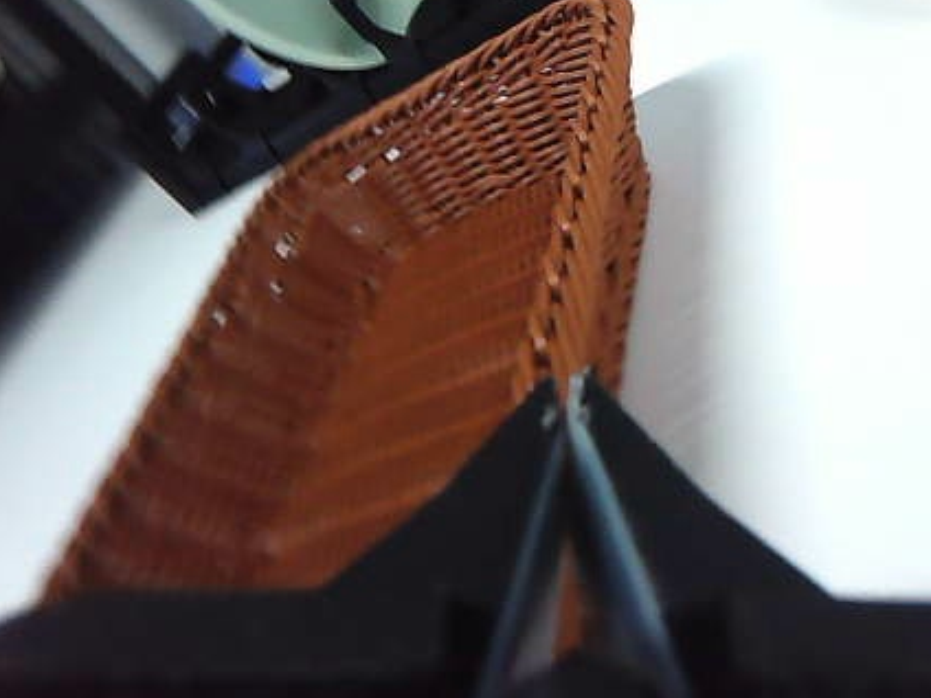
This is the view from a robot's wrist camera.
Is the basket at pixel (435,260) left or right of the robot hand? Left
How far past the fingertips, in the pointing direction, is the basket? 27.9 centimetres
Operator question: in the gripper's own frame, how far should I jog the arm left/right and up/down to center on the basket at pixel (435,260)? Left: 5.7 centimetres and down: 9.8 centimetres
